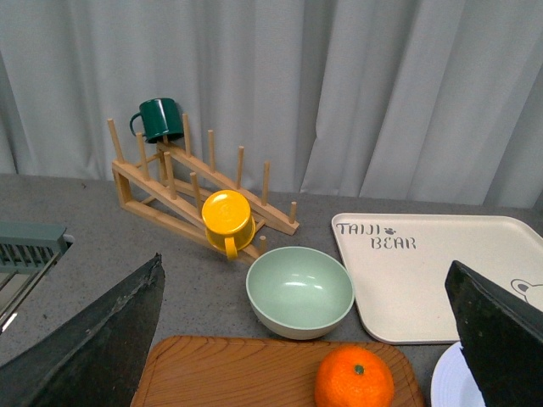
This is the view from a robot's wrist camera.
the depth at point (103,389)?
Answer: Depth: 71 millimeters.
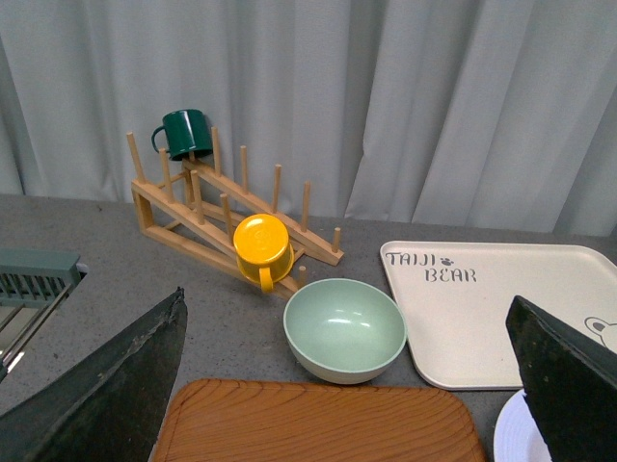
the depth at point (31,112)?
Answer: Depth: 622 millimeters.
